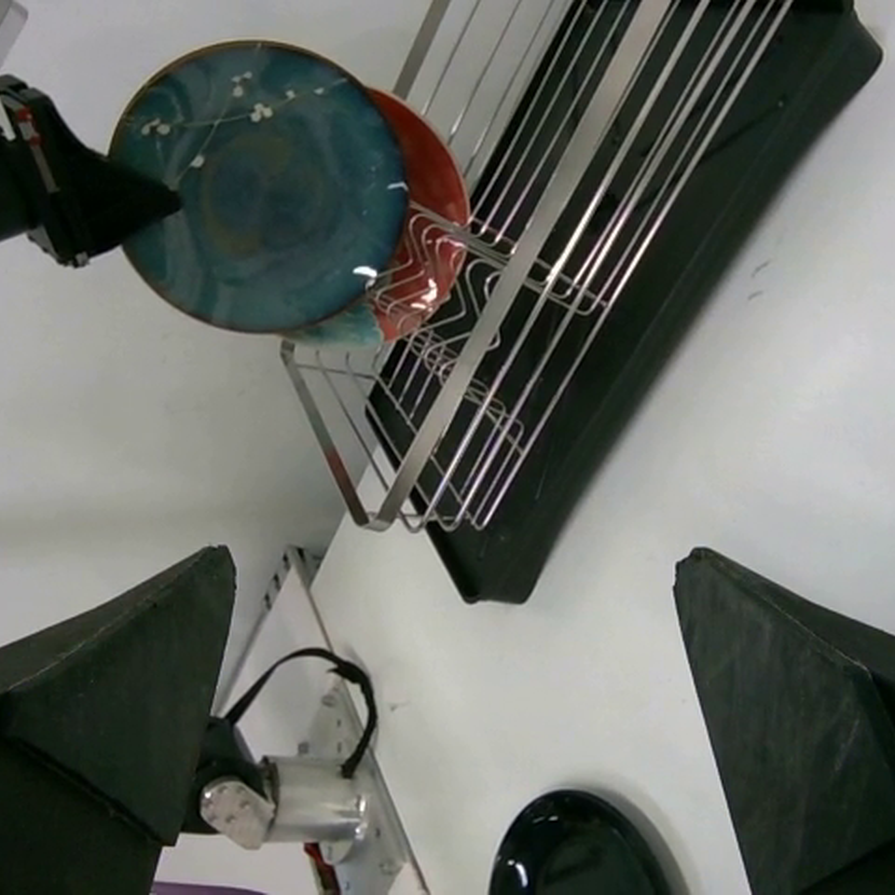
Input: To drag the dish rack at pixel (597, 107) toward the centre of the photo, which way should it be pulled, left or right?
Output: left
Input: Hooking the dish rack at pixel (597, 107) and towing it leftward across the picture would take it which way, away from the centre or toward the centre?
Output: toward the centre
